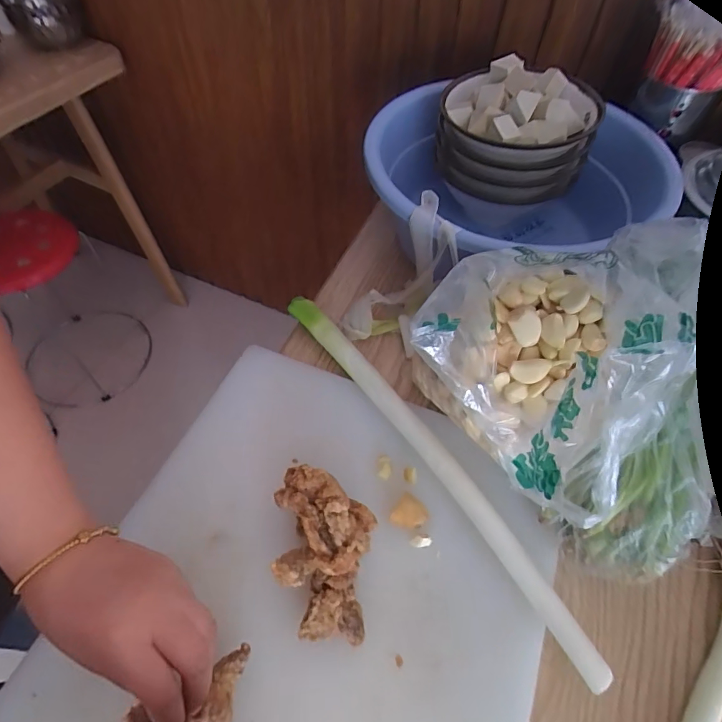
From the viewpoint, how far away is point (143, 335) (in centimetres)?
146.8

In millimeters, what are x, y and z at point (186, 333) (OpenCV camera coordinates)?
(-567, -90, 1495)

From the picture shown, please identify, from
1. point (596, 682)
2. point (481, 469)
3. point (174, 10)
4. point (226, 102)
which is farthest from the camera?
point (226, 102)

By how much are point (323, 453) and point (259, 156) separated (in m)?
0.96

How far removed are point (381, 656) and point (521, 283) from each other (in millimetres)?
305

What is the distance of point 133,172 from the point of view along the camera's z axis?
49.06 inches

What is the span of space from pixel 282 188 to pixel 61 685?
3.811 ft

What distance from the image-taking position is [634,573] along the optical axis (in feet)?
1.15

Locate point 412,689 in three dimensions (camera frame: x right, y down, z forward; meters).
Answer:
(0.037, 0.236, 0.332)

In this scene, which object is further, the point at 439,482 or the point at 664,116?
the point at 664,116

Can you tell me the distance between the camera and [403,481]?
1.370ft

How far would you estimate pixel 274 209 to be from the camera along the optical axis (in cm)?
132.8

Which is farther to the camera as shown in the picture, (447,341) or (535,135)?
(535,135)

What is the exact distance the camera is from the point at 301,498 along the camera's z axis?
362 millimetres

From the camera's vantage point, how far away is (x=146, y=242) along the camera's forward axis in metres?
1.32

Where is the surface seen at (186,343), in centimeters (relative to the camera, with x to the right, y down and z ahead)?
(-56.2, -5.5, 148.4)

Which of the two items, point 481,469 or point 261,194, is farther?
point 261,194

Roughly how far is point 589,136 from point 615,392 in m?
0.39

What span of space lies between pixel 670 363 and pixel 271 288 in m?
1.42

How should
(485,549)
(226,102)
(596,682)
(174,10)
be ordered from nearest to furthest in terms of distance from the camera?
1. (596,682)
2. (485,549)
3. (174,10)
4. (226,102)

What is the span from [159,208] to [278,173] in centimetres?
40.6

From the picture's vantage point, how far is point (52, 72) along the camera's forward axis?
2.915ft

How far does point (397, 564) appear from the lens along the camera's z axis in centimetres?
37.9
